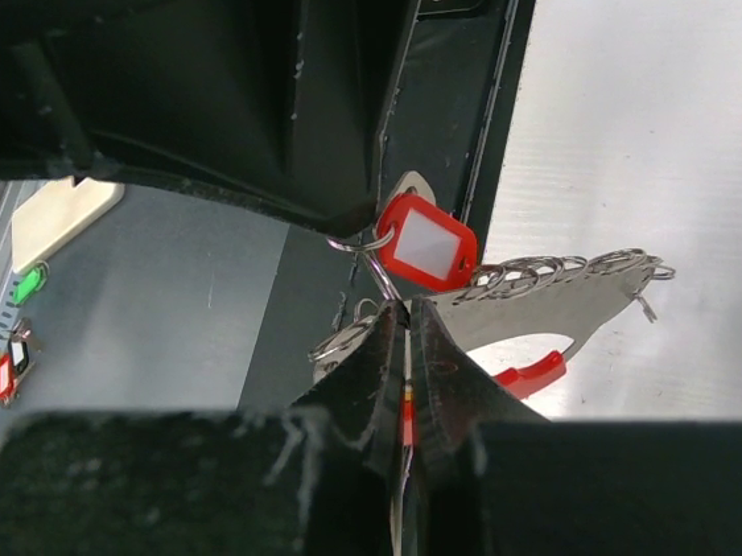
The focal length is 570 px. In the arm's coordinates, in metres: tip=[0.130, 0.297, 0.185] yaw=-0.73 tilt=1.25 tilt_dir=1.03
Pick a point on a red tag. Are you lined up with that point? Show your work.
Red tag: pixel (427, 255)
Where the gripper would land, going straight down: (409, 311)
Error right in the image: about -0.001 m
Error up in the image: about 0.019 m
Image right, in the arm's axes = (cos(yaw), sin(yaw)) = (cos(-0.73), sin(-0.73)) = (0.745, -0.667)
Image up, in the arm's axes = (-sin(yaw), cos(yaw)) = (0.667, 0.745)
Move = error right * image right + error up * image up = -0.001 * (0.745, -0.667) + 0.019 * (0.667, 0.745) = (0.012, 0.015) m
Goal = tip + move = (0.130, 0.297) + (0.012, 0.015) = (0.142, 0.312) m
Length of the move = sqrt(0.012^2 + 0.015^2) = 0.019 m
Lined up (within 0.02 m)? 0.019 < 0.02, so yes
